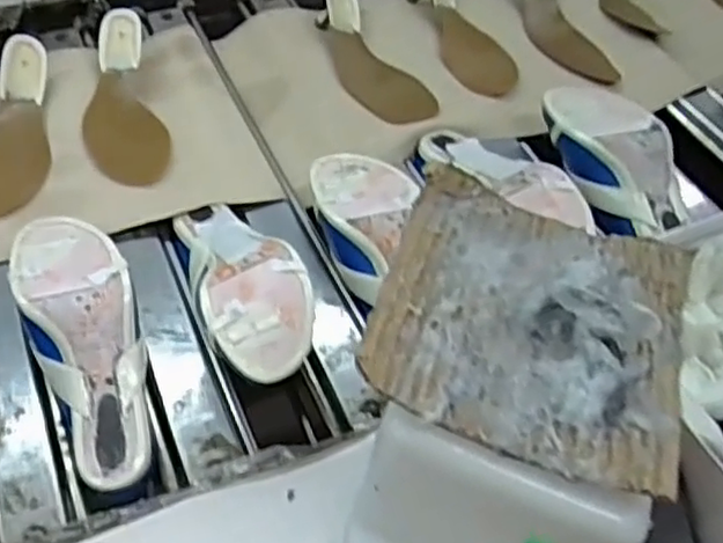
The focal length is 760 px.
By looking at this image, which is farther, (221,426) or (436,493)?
(221,426)

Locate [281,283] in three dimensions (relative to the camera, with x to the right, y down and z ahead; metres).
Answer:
(-0.063, 0.009, 0.595)

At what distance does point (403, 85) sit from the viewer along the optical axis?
0.855 meters

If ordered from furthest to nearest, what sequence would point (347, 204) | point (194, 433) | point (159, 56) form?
point (159, 56)
point (347, 204)
point (194, 433)

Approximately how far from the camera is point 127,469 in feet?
1.758

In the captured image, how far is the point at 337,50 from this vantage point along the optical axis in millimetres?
899

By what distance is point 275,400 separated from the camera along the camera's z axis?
2.938 ft

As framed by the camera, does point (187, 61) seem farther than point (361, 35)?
No

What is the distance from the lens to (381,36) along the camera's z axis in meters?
0.938

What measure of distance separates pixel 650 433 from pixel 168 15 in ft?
2.464

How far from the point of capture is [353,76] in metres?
0.872

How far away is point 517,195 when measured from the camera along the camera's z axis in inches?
27.43

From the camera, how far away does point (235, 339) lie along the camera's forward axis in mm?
565

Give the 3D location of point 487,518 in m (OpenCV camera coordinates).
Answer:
(0.060, 0.121, 0.392)

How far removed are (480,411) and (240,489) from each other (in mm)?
205

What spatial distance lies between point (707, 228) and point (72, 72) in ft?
2.122

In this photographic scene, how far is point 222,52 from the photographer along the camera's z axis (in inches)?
36.09

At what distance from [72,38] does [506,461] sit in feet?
2.392

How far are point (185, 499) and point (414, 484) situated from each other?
181 mm

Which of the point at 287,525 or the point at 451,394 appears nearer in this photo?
the point at 451,394

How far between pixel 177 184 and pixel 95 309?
0.211 m

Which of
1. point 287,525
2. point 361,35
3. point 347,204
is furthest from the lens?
point 361,35

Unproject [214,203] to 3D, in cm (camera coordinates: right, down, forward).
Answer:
(-14.3, -6.6, 72.8)
